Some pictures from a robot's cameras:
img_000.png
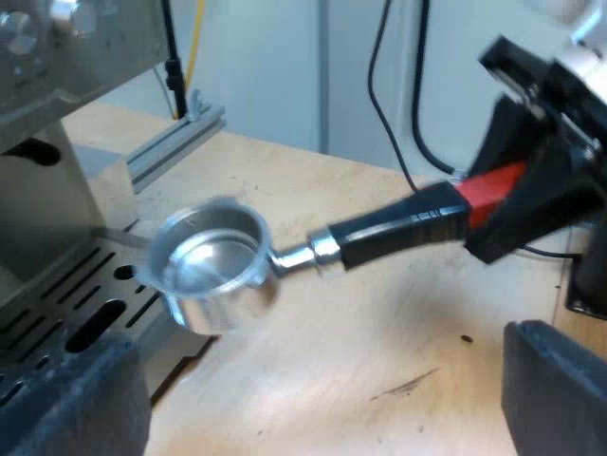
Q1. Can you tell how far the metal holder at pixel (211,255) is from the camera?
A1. 30.6 centimetres

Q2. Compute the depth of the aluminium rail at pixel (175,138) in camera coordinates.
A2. 72.4 centimetres

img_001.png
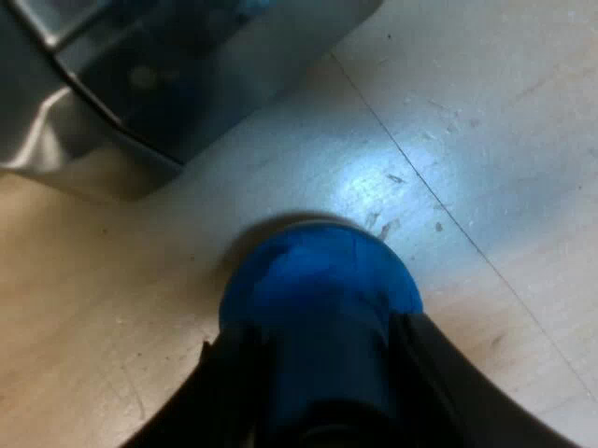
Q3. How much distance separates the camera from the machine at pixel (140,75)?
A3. 9.2 centimetres

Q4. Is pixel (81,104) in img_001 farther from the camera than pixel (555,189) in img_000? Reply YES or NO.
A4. NO

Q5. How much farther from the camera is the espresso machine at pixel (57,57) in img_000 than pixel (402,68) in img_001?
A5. 13.6 centimetres

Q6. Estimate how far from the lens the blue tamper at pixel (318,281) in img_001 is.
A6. 11.9 centimetres

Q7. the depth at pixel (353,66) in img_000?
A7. 136.5 centimetres

